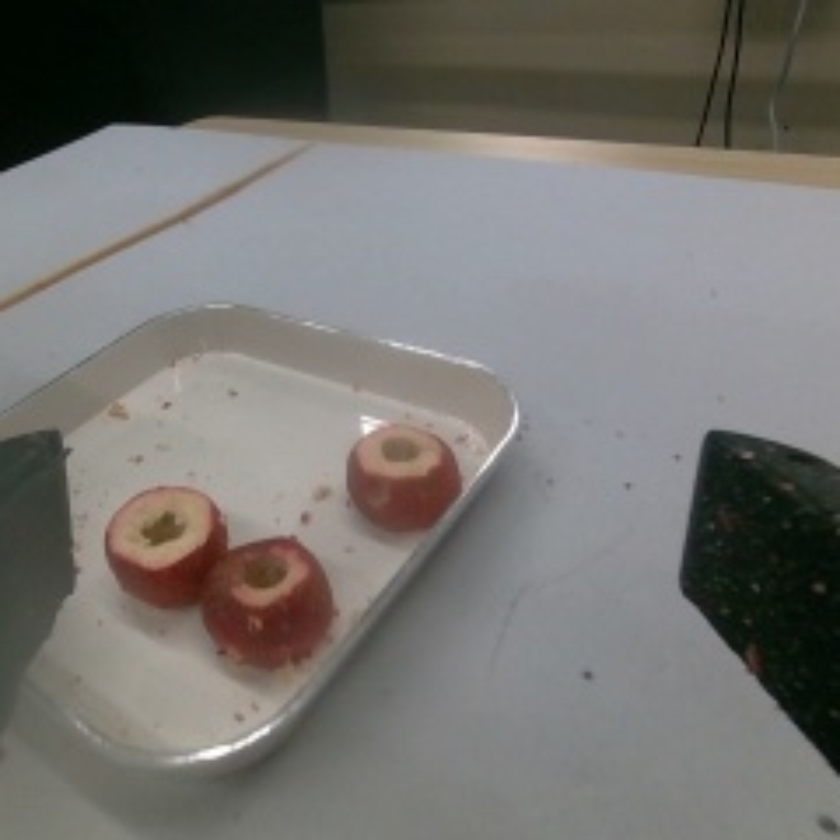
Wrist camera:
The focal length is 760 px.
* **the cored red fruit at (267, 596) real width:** 2.7 centimetres
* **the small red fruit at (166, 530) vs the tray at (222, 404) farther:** The tray
